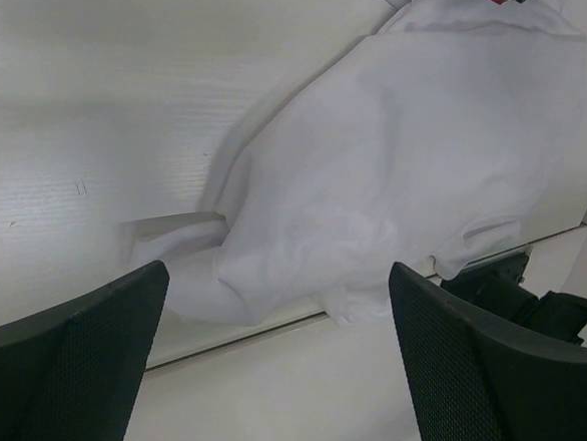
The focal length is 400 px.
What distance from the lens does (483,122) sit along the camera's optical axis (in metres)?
0.375

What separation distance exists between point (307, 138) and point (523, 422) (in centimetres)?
22.2

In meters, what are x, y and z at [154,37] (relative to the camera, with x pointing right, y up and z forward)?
(-0.072, 0.095, 0.203)

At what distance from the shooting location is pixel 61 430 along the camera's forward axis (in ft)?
0.267

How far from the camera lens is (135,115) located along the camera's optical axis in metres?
0.214

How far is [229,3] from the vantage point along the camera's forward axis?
0.706 ft

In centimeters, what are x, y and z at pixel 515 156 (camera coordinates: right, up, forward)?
(25.0, 7.2, 44.1)

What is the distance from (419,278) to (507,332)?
0.136ft

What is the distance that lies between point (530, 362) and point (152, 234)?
0.227 meters

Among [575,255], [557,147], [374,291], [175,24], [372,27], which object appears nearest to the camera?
[175,24]

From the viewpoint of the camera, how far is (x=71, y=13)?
180 mm

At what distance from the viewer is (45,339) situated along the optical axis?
7.6 centimetres

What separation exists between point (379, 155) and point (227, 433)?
0.288m

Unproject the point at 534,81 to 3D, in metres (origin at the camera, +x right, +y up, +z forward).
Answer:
(0.235, 0.135, 0.381)

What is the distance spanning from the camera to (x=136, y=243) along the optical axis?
0.243m

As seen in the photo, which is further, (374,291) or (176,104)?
(374,291)

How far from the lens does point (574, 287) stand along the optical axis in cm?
70.1

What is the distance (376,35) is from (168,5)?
0.137 metres

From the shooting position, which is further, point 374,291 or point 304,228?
point 374,291

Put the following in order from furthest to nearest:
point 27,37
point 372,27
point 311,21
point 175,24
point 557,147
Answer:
point 557,147 > point 372,27 > point 311,21 > point 175,24 > point 27,37

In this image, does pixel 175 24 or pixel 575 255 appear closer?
pixel 175 24

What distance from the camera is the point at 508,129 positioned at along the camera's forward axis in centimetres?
40.6

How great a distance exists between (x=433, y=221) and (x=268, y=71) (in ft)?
0.793
